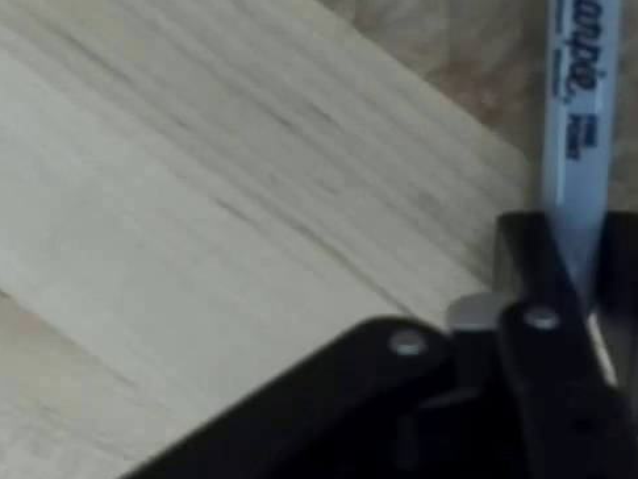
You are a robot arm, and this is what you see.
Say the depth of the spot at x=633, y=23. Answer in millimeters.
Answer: About 159 millimeters from the camera.
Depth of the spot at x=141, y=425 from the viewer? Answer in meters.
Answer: It's 0.203 meters away.
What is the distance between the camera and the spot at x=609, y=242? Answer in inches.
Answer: It's about 6.2 inches away.
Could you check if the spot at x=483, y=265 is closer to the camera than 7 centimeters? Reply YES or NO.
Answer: NO
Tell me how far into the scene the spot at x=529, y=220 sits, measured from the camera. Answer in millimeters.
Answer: 159 millimeters from the camera.
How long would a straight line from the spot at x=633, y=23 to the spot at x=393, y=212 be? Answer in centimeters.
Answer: Close to 5.4 centimeters.
